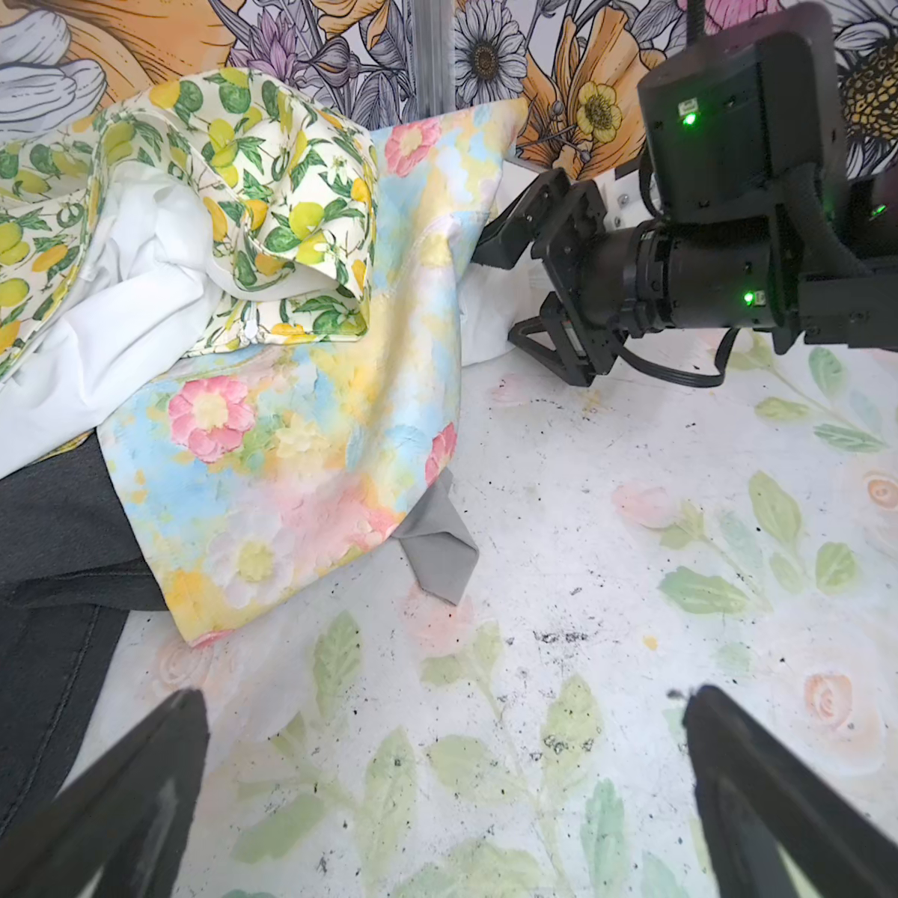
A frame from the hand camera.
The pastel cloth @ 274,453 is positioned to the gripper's left.
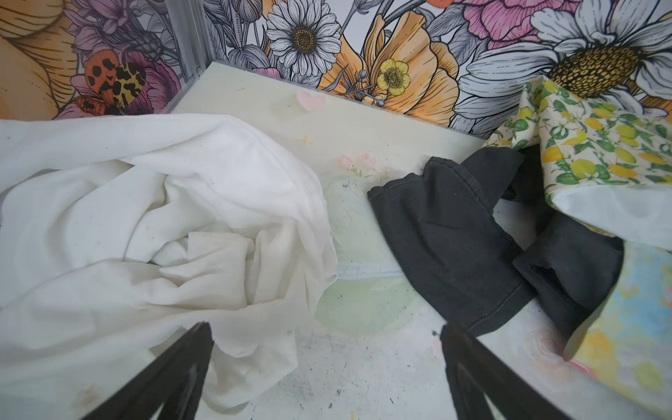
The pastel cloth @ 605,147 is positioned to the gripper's right.
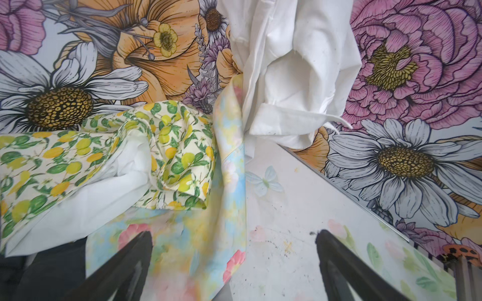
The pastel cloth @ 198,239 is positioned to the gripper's left.
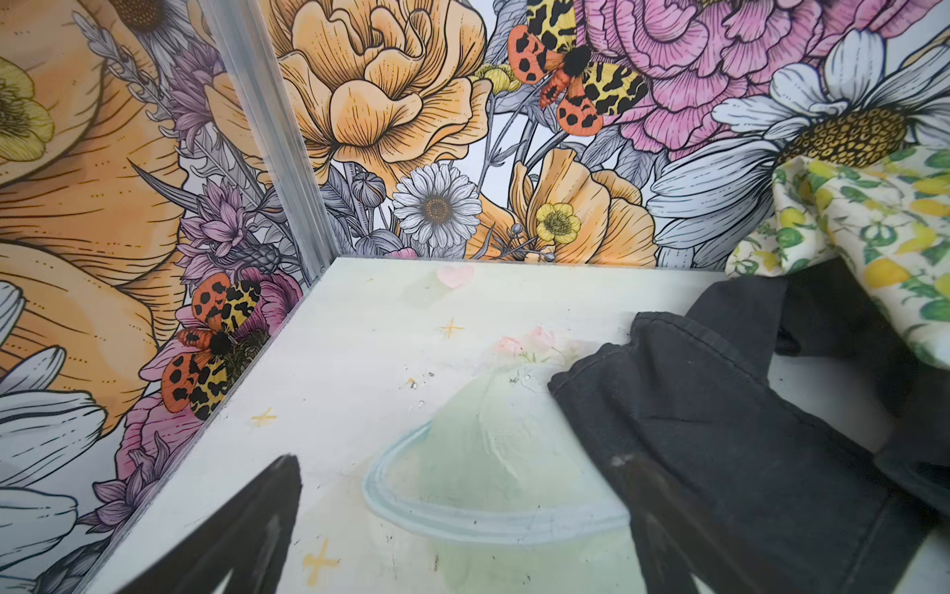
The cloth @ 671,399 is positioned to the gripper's right.
